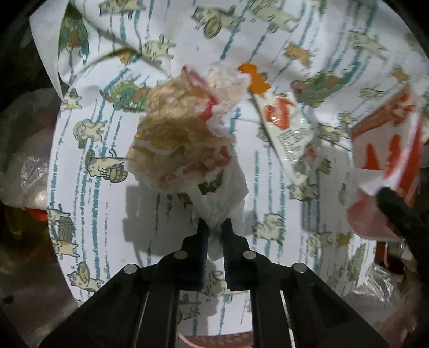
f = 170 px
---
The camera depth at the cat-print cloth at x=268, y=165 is 0.18 m.
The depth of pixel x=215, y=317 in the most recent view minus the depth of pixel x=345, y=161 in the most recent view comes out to -0.07 m.
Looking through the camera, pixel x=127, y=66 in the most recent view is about 0.13 m away.
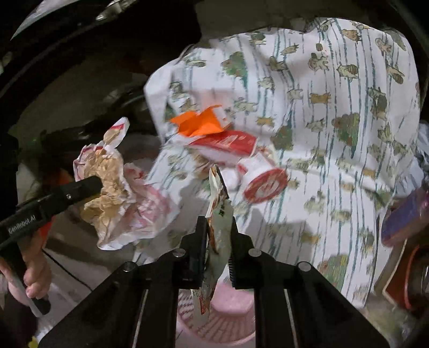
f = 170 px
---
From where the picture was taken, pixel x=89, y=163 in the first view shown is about 0.14 m away.
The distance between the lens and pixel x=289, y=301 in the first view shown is 0.05 m.
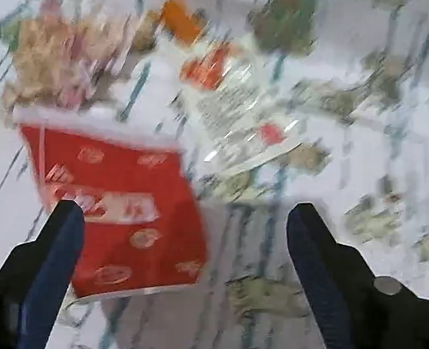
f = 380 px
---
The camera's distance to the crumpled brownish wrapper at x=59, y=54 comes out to 0.24 m.
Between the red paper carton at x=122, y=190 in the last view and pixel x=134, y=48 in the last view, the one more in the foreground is the red paper carton at x=122, y=190 in the last view.
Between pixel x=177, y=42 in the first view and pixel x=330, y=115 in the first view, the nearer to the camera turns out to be pixel x=177, y=42 in the first view.
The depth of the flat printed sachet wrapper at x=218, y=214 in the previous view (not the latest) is 0.11 m.
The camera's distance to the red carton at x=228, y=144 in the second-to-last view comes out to 0.29 m.
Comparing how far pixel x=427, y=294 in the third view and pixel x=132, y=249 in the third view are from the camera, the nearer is pixel x=132, y=249 in the third view.
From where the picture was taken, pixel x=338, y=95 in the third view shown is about 0.29 m away.
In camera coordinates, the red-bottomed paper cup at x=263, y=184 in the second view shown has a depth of 0.27 m.
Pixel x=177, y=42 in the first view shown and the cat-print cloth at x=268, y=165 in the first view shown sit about 0.18 m from each other.
